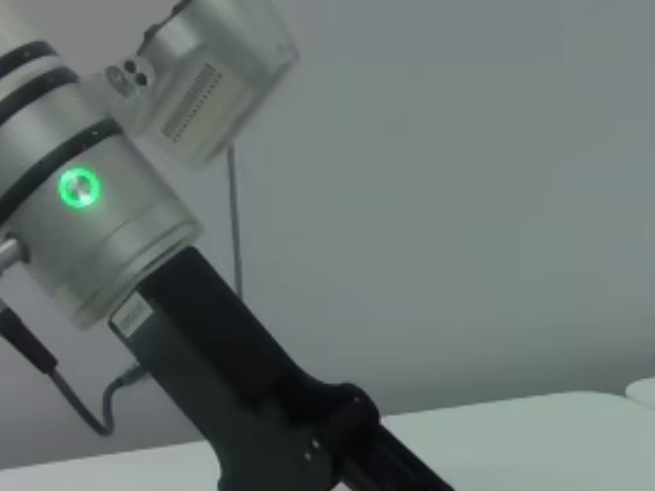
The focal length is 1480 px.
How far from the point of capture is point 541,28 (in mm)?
886

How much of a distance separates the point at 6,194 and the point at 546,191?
456 millimetres

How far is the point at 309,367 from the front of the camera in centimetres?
87.9

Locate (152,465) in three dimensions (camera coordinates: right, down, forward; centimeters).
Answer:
(-9.2, 11.6, 78.1)

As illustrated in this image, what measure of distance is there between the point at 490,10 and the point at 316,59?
10.9 cm

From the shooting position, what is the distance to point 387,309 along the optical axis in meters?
0.889

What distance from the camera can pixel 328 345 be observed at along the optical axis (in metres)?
0.881

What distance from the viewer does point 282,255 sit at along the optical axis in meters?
0.863

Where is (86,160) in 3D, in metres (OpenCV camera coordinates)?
(-0.083, -0.029, 0.526)

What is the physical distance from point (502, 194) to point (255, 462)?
0.403 m

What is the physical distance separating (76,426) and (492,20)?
1.103ft

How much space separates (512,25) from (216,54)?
0.369 metres

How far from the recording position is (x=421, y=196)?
0.883 m

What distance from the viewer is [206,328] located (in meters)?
0.527

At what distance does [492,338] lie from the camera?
913 millimetres

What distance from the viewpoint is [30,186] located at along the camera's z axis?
1.708 feet

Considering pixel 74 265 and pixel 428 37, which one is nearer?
pixel 74 265

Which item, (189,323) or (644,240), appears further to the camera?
(644,240)

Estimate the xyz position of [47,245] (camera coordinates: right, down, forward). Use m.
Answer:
(-0.097, 0.000, 0.524)

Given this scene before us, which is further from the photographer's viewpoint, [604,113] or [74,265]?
[604,113]

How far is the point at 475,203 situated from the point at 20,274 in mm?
269
